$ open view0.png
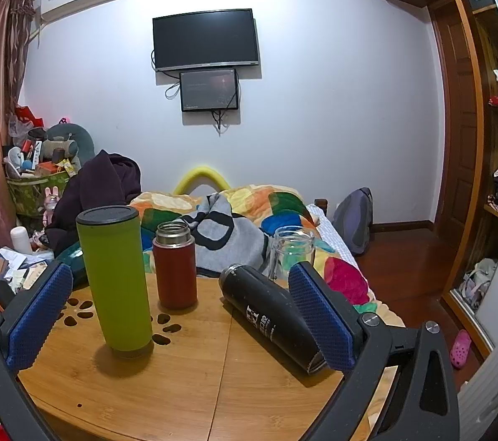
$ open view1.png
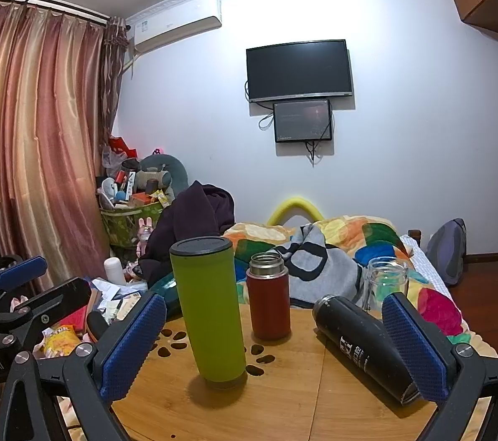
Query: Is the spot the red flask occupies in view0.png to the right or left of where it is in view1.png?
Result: left
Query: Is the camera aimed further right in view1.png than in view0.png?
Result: no
